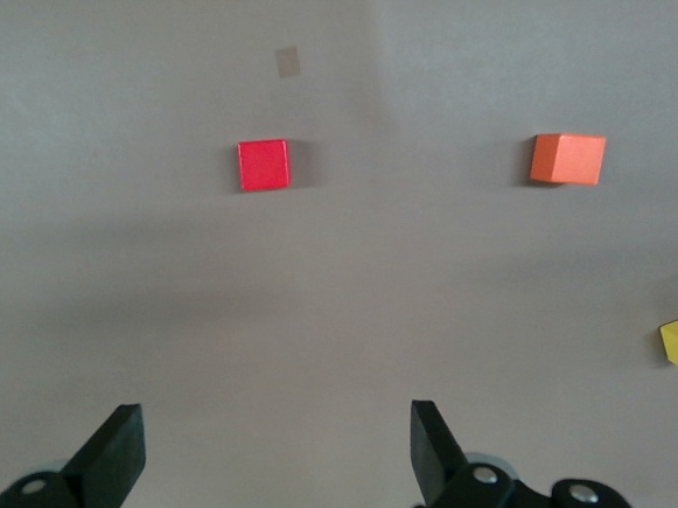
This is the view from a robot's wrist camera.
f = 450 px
(1) Teleop here, how wide is the red block @ (264, 159) so I can set the jaws?
Solution: about 5 cm
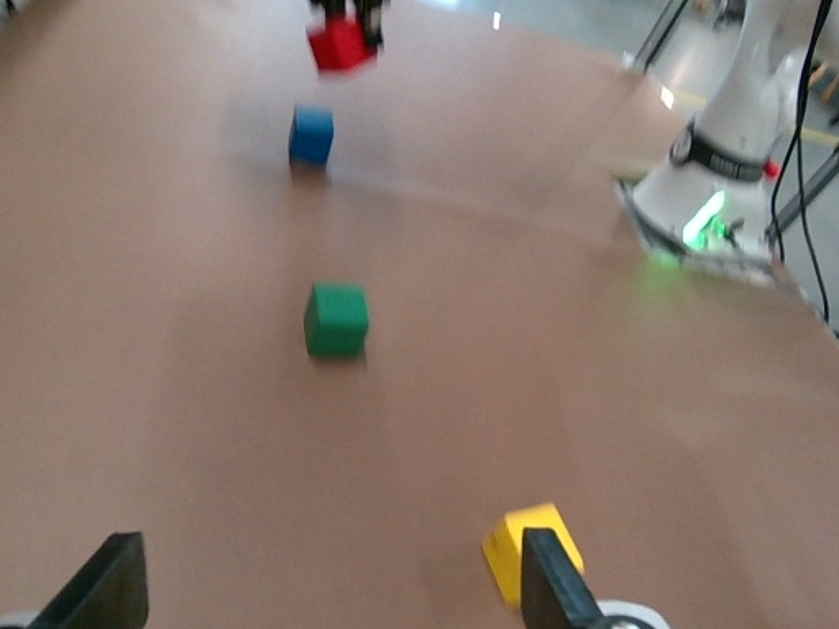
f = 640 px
(2) Teleop here, how wide is the blue cube so I can set the jaws?
Solution: about 5 cm
